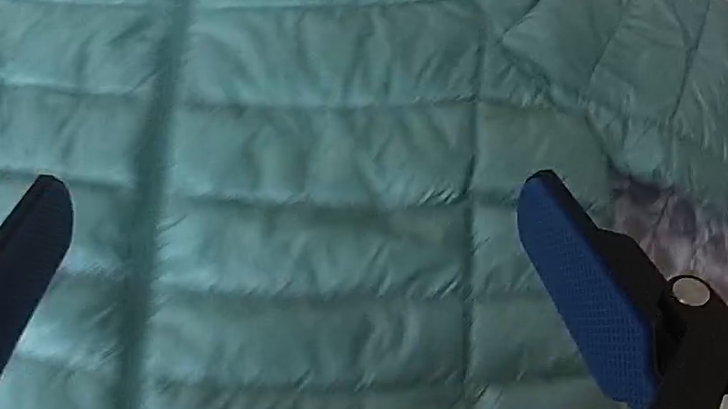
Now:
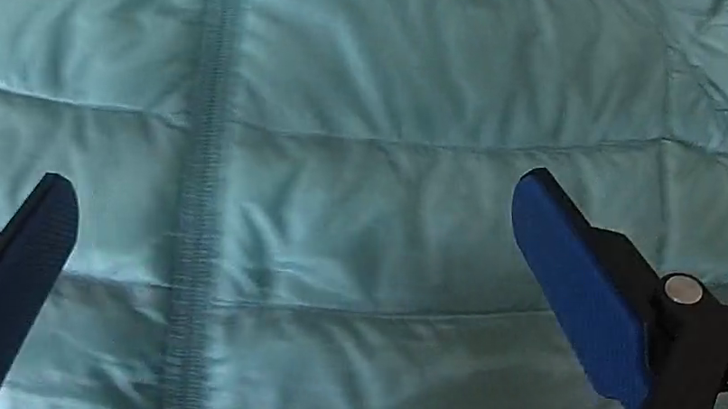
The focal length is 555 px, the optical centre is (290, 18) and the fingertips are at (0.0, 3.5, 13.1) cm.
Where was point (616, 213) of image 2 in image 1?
[432, 147]
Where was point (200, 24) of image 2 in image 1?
[162, 45]
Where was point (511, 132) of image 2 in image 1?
[350, 95]
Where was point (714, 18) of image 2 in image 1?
[529, 13]
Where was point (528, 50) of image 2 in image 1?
[365, 44]
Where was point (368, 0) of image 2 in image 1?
[261, 23]
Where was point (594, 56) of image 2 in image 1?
[416, 44]
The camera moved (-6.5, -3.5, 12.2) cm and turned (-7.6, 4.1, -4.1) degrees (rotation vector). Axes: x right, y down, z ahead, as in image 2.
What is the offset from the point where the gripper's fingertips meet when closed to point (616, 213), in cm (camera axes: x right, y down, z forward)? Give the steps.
Match in image 1: (432, 147)
Lens distortion: too large to triangulate
Depth by eye: about 15.7 cm
Right of the camera: about 11.1 cm
Down from the camera: about 6.6 cm
Offset = (right, down, depth) - fingertips = (11.1, 6.6, 15.7) - (0.0, 3.5, 13.1) = (11.1, 3.1, 2.6) cm
Between the fingers? no
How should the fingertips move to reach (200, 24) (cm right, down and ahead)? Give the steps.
Match in image 1: (162, 45)
Lens distortion: small
Corrected for the turn = (162, 45) rotated by (7.6, -4.1, 4.1) degrees = (120, -40)
Parallax in x = 120 - 200 = -80 px
Pixels from centre = 120 - 290 = -170 px
Depth = (focal length * move right - pixels from centre * move ahead) / parallax = (555 * (-6.5) - (-170) * 12.2) / (-80) = (-3607.5 - (-2074)) / (-80) = -1533.5 / (-80) = 19.2 cm
Right of the camera = (x - centre x) * depth / focal length = (200 - 290) * 19.2 / 555 = -3.1 cm
Down from the camera = (y - centre y) * depth / focal length = (24 - 18) * 19.2 / 555 = 0.2 cm
Offset = (right, down, depth) - fingertips = (-3.1, 0.2, 19.2) - (0.0, 3.5, 13.1) = (-3.1, -3.3, 6.1) cm
Between the fingers? no
